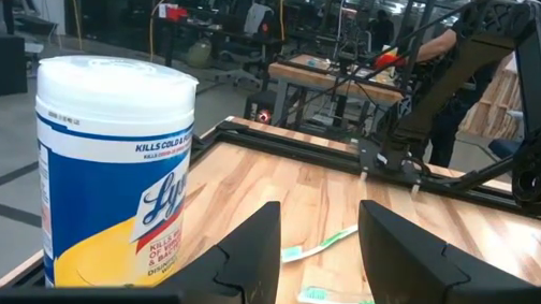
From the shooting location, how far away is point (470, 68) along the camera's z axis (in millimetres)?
474

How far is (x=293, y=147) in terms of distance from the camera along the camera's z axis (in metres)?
0.770

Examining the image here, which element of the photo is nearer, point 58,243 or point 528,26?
point 58,243

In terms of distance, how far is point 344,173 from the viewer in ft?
2.355

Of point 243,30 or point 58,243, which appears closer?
point 58,243

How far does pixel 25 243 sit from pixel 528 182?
73.92 inches

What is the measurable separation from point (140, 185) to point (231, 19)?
4.632 meters

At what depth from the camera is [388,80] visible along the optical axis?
218.2cm

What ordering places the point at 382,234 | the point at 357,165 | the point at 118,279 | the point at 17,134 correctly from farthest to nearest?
the point at 17,134 > the point at 357,165 > the point at 118,279 > the point at 382,234

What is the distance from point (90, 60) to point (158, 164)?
93 millimetres

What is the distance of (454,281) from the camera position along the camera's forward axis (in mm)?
58

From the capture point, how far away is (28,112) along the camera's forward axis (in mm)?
2986

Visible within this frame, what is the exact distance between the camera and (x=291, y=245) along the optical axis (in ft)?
1.522

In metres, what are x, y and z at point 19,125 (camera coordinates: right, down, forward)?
(-1.883, -0.202, 2.717)

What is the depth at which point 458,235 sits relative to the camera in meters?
0.557

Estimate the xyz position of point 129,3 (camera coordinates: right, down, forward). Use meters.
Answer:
(-1.882, -1.984, 4.750)

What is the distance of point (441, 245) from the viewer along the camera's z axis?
72mm

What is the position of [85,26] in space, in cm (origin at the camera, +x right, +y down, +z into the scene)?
(-253.8, -172.7, 491.0)

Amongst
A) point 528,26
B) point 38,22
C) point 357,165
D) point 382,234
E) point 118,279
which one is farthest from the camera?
point 38,22

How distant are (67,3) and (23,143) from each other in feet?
10.257

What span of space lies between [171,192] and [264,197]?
0.303 metres

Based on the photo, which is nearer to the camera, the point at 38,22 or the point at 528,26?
the point at 528,26

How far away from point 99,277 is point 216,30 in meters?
4.546
